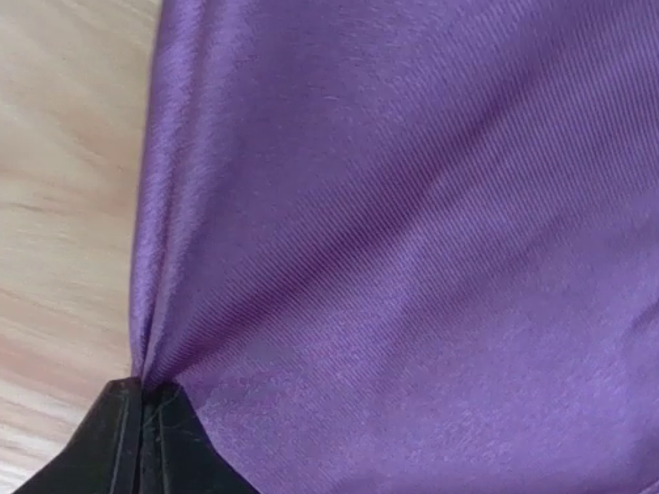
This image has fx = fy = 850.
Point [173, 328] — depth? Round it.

Roughly 15 centimeters from the viewpoint.

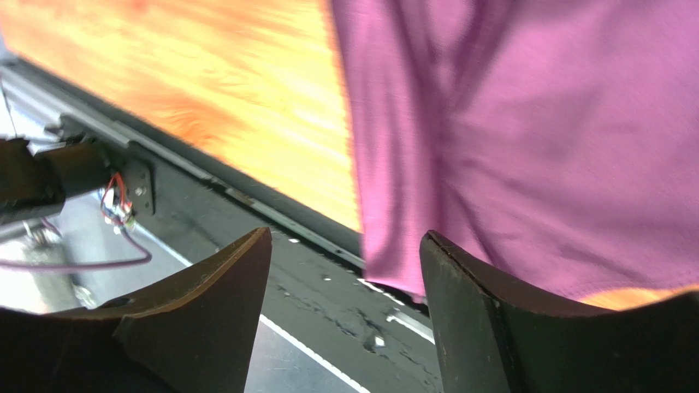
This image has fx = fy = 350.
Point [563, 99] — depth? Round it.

Roughly 17 centimeters from the viewpoint.

